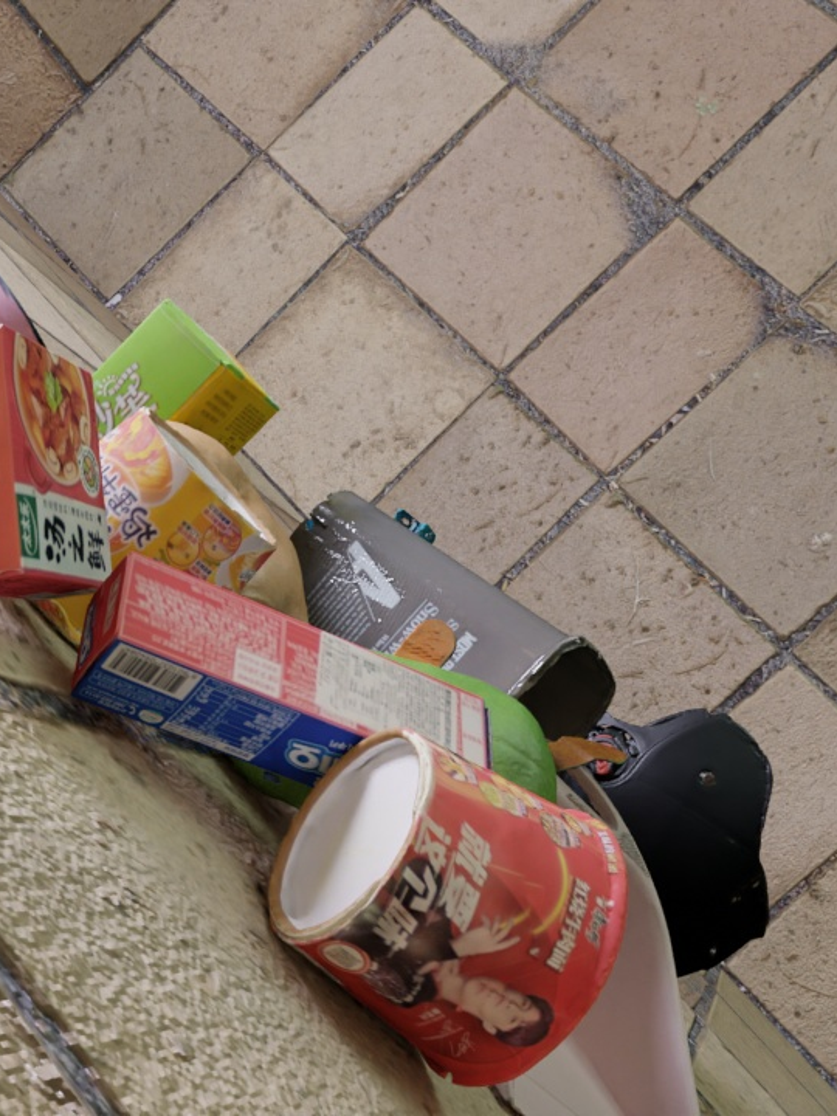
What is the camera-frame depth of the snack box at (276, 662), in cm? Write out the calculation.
Edge pixels: (87, 611), (489, 765)
Real span across the view ≈ 20.9 cm
Span in pixels = √((489 − 87)² + (765 − 611)²) = 430 px
Focal length ≈ 1420 px
Distance from the camera = focal length × real span ÷ span in pixels = 1420 × 20.9 ÷ 430 = 69.0 cm
